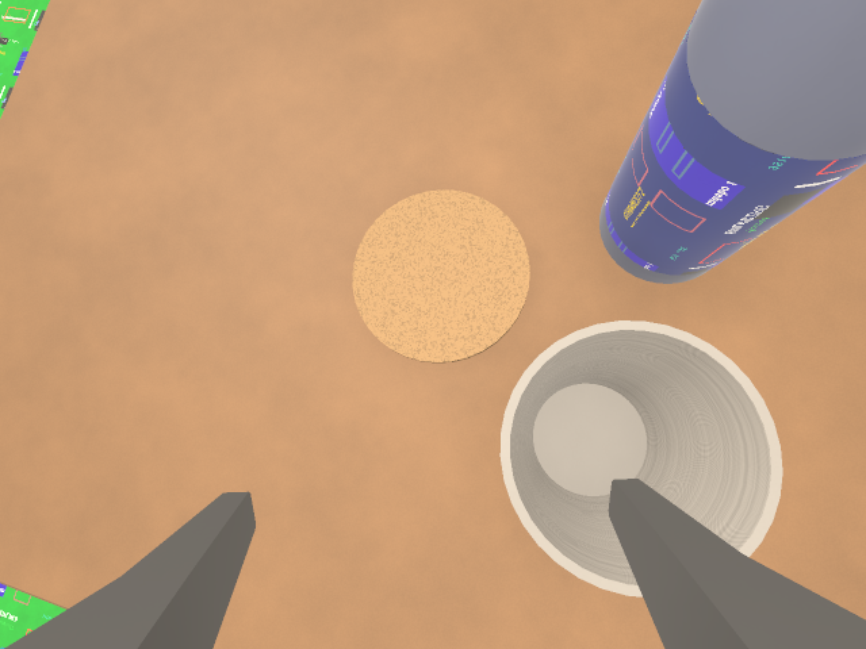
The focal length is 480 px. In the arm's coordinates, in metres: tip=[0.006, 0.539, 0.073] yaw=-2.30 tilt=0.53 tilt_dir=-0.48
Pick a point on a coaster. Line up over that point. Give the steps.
Coaster: at (441, 276)
Going straight down, the gripper lands at: (464, 460)
Offset right in the picture ≈ -0.007 m
Offset up in the picture ≈ 0.090 m
Picture right, in the arm's axes = (cos(yaw), sin(yaw)) = (cos(-2.30), sin(-2.30)) = (-0.666, -0.746)
Picture up, in the arm's axes = (-sin(yaw), cos(yaw)) = (0.746, -0.666)
Move = offset right × picture right + offset up × picture up = -0.007 × (-0.666, -0.746) + 0.090 × (0.746, -0.666) = (0.072, -0.055) m
Goal = tip + move = (0.006, 0.539) + (0.072, -0.055) = (0.078, 0.484) m
Distance to move = √(0.072² + (-0.055)²) = 0.091 m
Lined up before the move (within 0.02 m)? 0.091 ≥ 0.02, so no
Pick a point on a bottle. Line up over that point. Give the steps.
Bottle: at (739, 134)
Going straight down, the gripper lands at: (464, 460)
Offset right in the picture ≈ 0.082 m
Offset up in the picture ≈ 0.088 m
Picture right, in the arm's axes = (cos(yaw), sin(yaw)) = (cos(-2.30), sin(-2.30)) = (-0.666, -0.746)
Picture up, in the arm's axes = (-sin(yaw), cos(yaw)) = (0.746, -0.666)
Move = offset right × picture right + offset up × picture up = 0.082 × (-0.666, -0.746) + 0.088 × (0.746, -0.666) = (0.011, -0.120) m
Goal = tip + move = (0.006, 0.539) + (0.011, -0.120) = (0.017, 0.419) m
Distance to move = √(0.011² + (-0.120)²) = 0.121 m
Lined up before the move (within 0.02 m)? 0.121 ≥ 0.02, so no
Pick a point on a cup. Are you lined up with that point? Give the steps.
Cup: at (642, 430)
Going straight down, the gripper lands at: (464, 460)
Offset right in the picture ≈ 0.081 m
Offset up in the picture ≈ 0.012 m
Picture right, in the arm's axes = (cos(yaw), sin(yaw)) = (cos(-2.30), sin(-2.30)) = (-0.666, -0.746)
Picture up, in the arm's axes = (-sin(yaw), cos(yaw)) = (0.746, -0.666)
Move = offset right × picture right + offset up × picture up = 0.081 × (-0.666, -0.746) + 0.012 × (0.746, -0.666) = (-0.045, -0.068) m
Goal = tip + move = (0.006, 0.539) + (-0.045, -0.068) = (-0.039, 0.471) m
Distance to move = √((-0.045)² + (-0.068)²) = 0.082 m
Lined up (within 0.02 m)? 0.082 ≥ 0.02, so no
